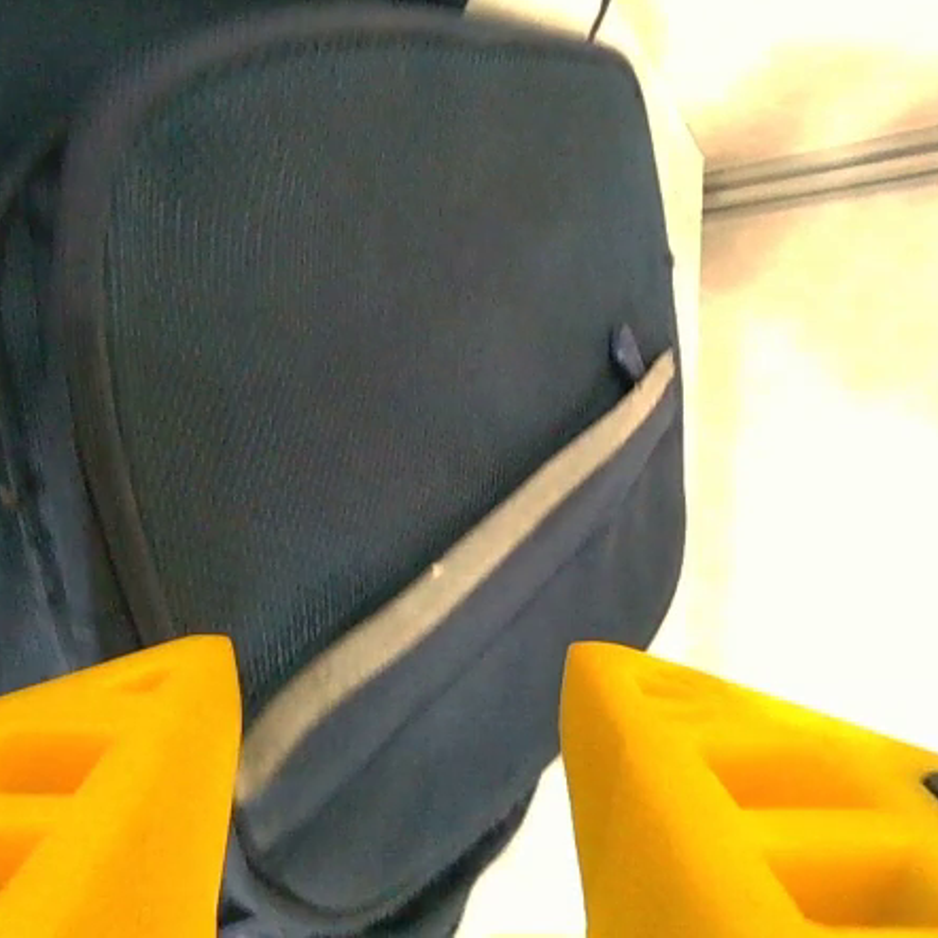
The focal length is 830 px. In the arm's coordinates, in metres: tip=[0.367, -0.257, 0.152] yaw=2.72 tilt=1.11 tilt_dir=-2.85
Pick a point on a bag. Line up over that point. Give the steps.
Bag: pixel (296, 342)
Where the gripper would land: (179, 650)
Gap right in the image ~ 0.019 m
Gap up in the image ~ 0.047 m
Image right, in the arm's axes = (cos(yaw), sin(yaw)) = (cos(2.72), sin(2.72)) = (-0.912, 0.409)
Image up, in the arm's axes = (-sin(yaw), cos(yaw)) = (-0.409, -0.912)
Move = gap right * image right + gap up * image up = 0.019 * (-0.912, 0.409) + 0.047 * (-0.409, -0.912) = (-0.037, -0.035) m
Goal = tip + move = (0.367, -0.257) + (-0.037, -0.035) = (0.330, -0.292) m
Length of the move = sqrt((-0.037)**2 + (-0.035)**2) = 0.051 m
Lined up to begin with (within 0.02 m)? 0.051 >= 0.02, so no
